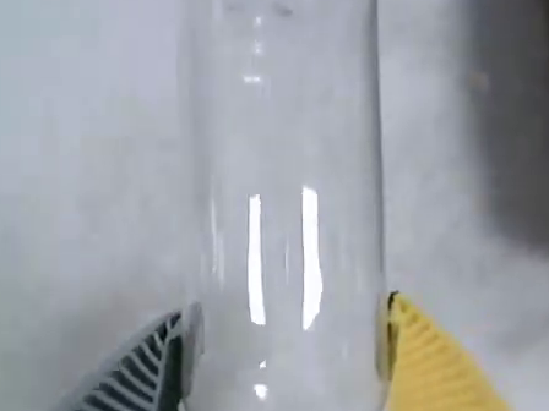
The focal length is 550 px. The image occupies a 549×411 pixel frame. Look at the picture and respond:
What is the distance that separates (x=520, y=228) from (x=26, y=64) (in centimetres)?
21.8

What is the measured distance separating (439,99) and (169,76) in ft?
0.364

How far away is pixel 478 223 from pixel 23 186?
173mm

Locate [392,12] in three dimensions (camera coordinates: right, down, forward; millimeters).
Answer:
(50, -81, 236)

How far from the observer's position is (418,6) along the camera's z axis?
23.6 centimetres

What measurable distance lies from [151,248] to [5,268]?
0.185ft

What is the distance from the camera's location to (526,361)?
170 mm

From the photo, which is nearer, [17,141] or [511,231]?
[511,231]

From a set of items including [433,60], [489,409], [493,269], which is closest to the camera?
[489,409]

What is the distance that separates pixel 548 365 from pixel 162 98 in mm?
171

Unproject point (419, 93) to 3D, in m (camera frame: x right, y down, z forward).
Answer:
(0.056, -0.043, 0.216)

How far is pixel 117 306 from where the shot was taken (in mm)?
193

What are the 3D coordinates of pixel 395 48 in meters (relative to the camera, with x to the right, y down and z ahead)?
(0.049, -0.064, 0.228)

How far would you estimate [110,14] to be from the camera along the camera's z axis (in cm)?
25.9

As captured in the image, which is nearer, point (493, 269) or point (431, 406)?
point (431, 406)

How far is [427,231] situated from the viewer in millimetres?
191

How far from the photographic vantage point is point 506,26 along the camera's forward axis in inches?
8.87

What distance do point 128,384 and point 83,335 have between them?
100mm

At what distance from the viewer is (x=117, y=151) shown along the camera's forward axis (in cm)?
22.3

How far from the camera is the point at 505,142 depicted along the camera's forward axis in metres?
0.203

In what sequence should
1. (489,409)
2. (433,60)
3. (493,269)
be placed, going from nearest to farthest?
(489,409) < (493,269) < (433,60)

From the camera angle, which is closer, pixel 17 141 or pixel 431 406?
pixel 431 406

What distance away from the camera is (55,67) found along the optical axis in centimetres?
24.8
